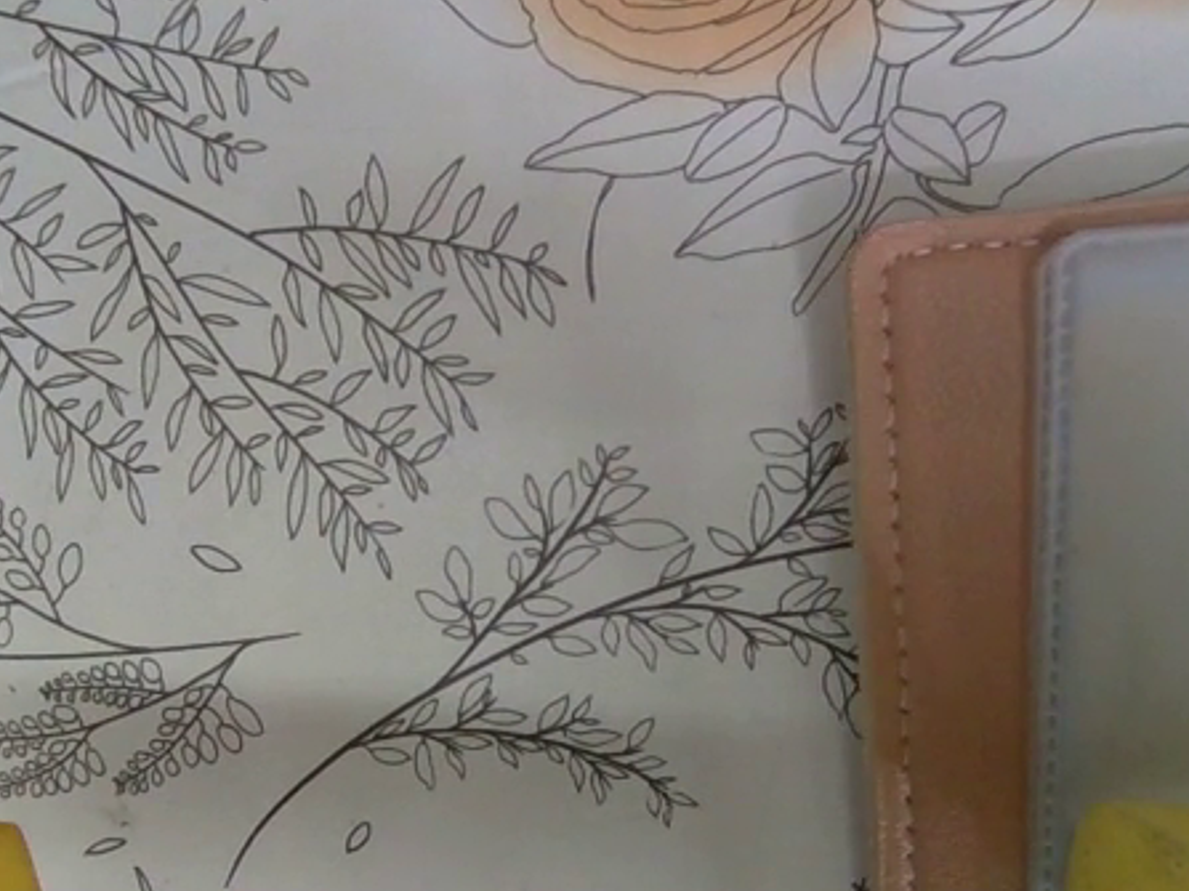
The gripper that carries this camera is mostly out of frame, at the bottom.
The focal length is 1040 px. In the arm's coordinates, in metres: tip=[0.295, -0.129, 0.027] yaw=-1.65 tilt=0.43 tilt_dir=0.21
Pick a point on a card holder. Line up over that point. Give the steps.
Card holder: at (950, 304)
Spot straight below the gripper: (567, 807)
Offset right in the picture ≈ 0.036 m
Offset up in the picture ≈ 0.050 m
Picture right, in the arm's axes = (cos(yaw), sin(yaw)) = (cos(-1.65), sin(-1.65)) = (-0.079, -0.997)
Picture up, in the arm's axes = (-sin(yaw), cos(yaw)) = (0.997, -0.079)
Move = offset right × picture right + offset up × picture up = 0.036 × (-0.079, -0.997) + 0.050 × (0.997, -0.079) = (0.047, -0.040) m
New position = tip + move = (0.295, -0.129) + (0.047, -0.040) = (0.342, -0.169) m
Distance to move = √(0.047² + (-0.040)²) = 0.062 m
Lined up before the move (within 0.02 m)? 0.062 ≥ 0.02, so no
